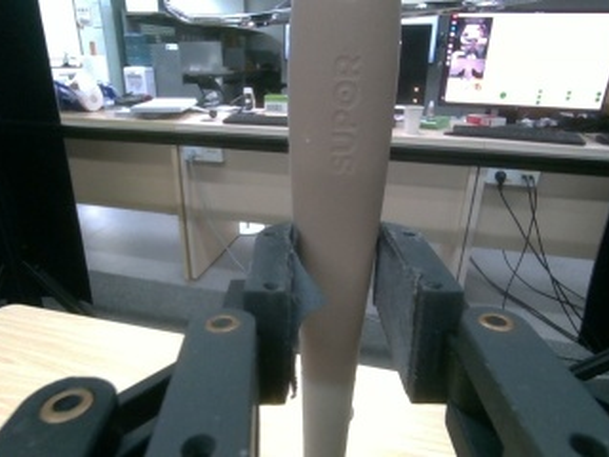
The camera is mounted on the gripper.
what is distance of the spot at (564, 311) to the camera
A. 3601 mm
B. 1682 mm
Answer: B
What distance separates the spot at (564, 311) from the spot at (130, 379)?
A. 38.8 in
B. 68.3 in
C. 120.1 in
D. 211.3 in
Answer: B
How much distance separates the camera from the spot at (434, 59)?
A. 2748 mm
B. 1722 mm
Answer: B
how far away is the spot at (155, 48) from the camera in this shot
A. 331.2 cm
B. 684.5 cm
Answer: A
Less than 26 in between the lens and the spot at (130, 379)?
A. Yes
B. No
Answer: A
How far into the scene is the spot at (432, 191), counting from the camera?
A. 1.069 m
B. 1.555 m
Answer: B
